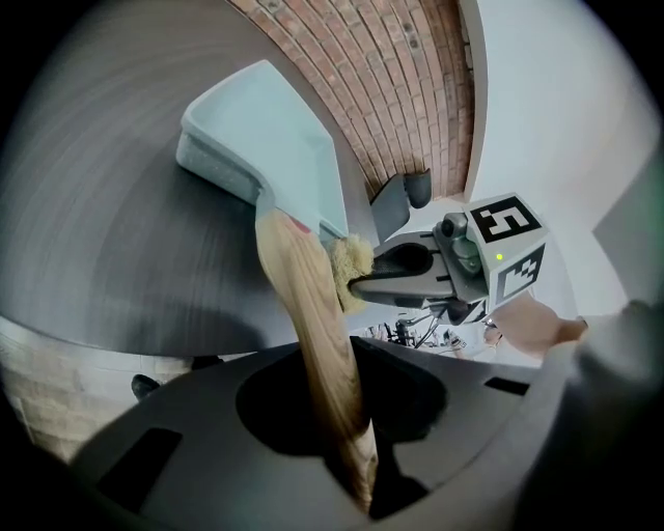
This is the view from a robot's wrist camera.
point x=209, y=316-point x=417, y=273 closer to camera: Point x=209, y=316
which farther point x=444, y=193 vs point x=214, y=212: Point x=444, y=193
measured depth of point x=441, y=297: 0.12 meters
point x=379, y=186 distance from lens: 0.94 meters
point x=380, y=230 distance to camera: 1.02 meters
